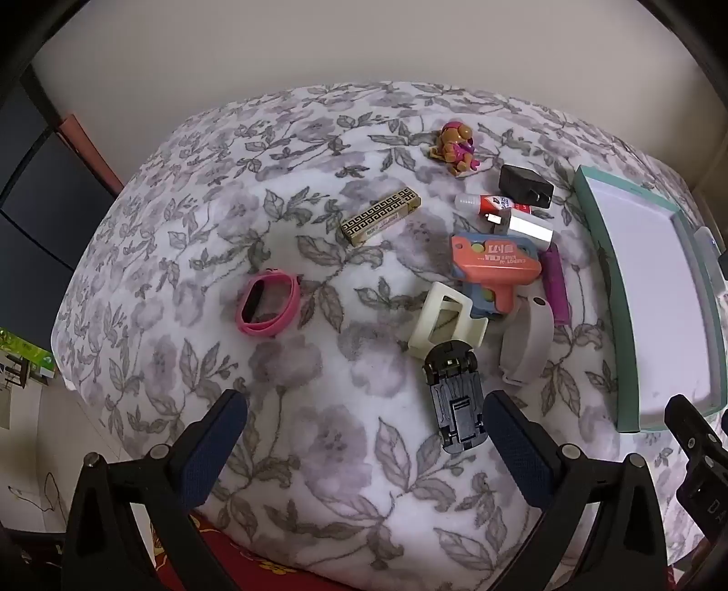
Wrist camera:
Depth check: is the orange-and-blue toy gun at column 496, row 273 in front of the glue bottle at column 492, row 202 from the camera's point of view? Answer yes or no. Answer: Yes.
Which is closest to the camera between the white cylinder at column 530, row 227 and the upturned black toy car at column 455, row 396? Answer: The upturned black toy car.
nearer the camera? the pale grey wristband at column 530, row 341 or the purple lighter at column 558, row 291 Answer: The pale grey wristband.
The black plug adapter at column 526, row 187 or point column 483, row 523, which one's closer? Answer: Point column 483, row 523.
